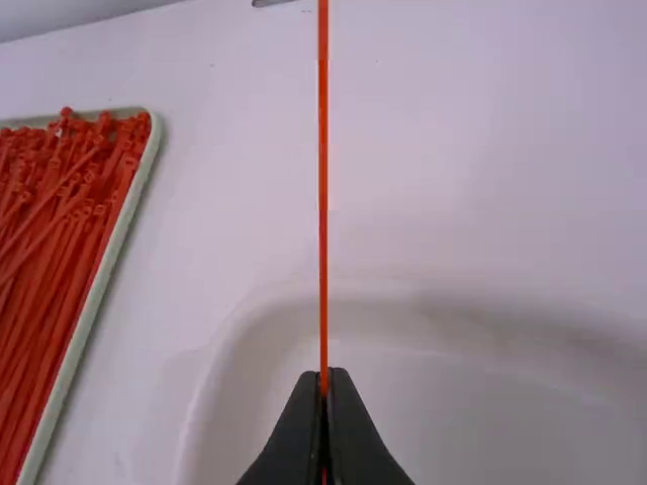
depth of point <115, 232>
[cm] 26.9 cm
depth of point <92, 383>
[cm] 24.7 cm
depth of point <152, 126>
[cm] 29.9 cm
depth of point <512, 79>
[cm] 22.2 cm
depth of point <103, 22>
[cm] 41.5 cm
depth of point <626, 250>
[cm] 17.2 cm
